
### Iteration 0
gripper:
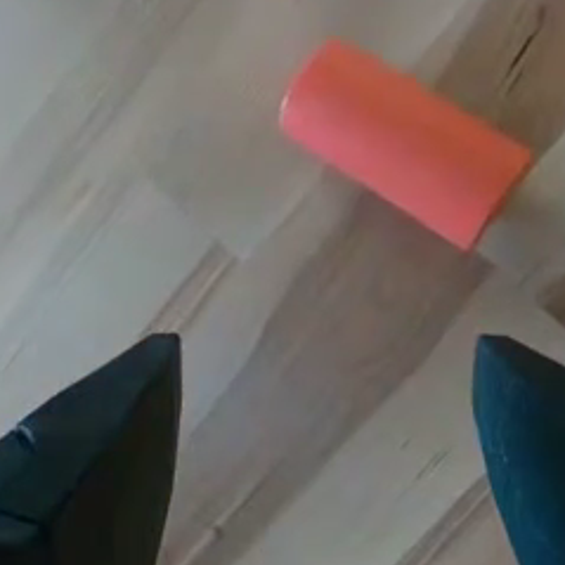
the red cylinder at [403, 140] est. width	2.9 centimeters

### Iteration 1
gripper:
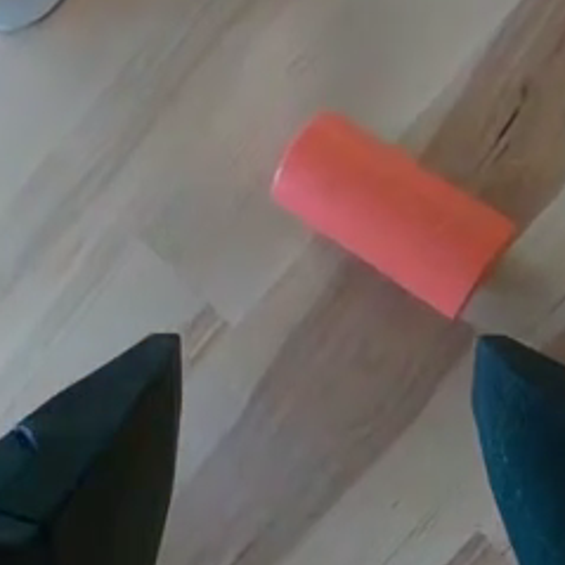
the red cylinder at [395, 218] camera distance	19.8 centimeters
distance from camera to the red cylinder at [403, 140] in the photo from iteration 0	19.2 centimeters
